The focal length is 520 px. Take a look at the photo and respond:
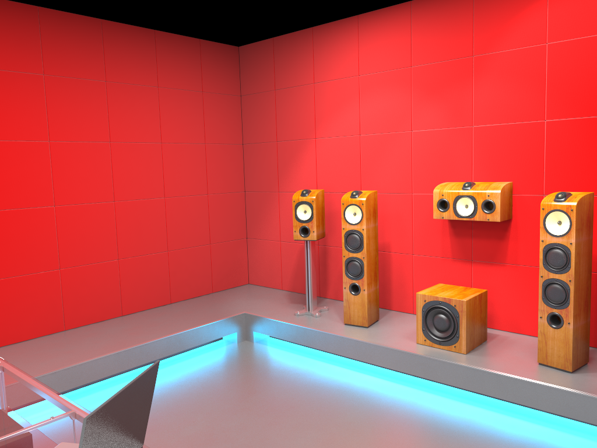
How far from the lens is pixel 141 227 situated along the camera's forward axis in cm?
461

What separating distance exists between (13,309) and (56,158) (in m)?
1.18

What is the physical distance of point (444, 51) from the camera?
3.88 meters

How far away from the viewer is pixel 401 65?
4.13 meters

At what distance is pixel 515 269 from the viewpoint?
369 centimetres

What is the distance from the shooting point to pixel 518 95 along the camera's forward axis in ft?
11.7

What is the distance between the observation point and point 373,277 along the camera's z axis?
402cm

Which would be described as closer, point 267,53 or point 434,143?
point 434,143

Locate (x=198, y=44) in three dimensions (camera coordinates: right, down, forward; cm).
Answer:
(-96, -173, 497)

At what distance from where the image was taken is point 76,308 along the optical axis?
419cm

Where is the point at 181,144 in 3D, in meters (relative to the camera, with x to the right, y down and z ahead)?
(-1.10, -0.75, 4.88)

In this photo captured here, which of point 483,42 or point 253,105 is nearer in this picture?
point 483,42

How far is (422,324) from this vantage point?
139 inches

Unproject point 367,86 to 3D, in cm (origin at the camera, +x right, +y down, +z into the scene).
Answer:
(58, -116, 436)

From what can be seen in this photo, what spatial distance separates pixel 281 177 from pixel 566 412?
319 centimetres

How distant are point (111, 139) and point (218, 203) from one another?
1284 mm

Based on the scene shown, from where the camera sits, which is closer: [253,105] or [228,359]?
[228,359]

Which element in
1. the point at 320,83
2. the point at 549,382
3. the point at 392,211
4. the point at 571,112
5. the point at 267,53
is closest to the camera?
the point at 549,382

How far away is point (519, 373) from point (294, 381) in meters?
1.47

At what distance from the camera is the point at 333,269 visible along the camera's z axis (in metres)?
4.81

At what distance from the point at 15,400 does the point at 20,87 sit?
274cm

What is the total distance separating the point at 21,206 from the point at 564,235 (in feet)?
12.1

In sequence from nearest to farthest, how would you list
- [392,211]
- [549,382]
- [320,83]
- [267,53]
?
1. [549,382]
2. [392,211]
3. [320,83]
4. [267,53]
